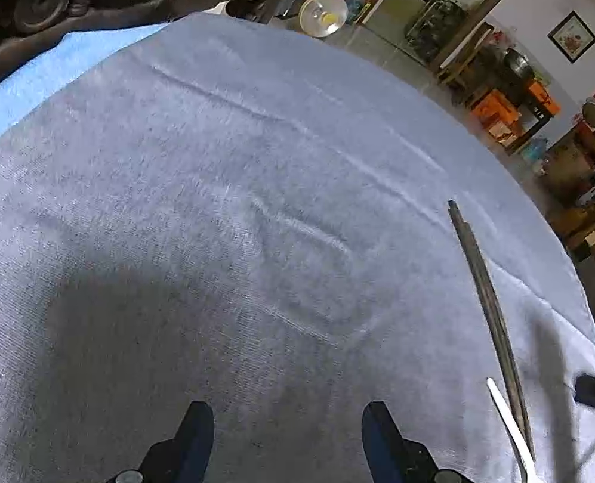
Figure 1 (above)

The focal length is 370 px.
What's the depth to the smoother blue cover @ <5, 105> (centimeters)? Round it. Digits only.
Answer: 18
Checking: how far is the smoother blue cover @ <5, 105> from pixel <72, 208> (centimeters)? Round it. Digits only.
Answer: 11
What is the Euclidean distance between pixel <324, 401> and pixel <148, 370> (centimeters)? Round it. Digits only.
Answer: 9
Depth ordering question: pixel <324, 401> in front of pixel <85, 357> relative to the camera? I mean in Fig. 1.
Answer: No
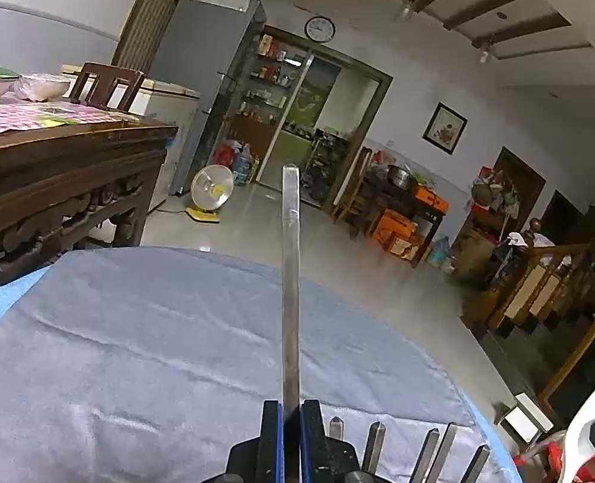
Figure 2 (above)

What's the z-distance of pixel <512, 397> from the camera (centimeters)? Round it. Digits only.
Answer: 214
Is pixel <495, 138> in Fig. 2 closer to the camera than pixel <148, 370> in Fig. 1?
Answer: No
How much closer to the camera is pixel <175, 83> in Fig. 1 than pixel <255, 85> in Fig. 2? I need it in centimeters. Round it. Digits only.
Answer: 411
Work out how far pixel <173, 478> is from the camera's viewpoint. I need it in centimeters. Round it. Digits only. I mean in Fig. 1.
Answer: 7
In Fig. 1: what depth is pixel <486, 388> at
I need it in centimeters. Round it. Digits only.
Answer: 24
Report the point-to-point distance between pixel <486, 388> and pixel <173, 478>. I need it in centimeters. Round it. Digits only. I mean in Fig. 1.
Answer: 26
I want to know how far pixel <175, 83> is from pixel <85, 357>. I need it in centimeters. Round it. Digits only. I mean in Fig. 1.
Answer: 23
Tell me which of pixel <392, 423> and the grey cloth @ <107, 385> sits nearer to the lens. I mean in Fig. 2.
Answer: grey cloth @ <107, 385>
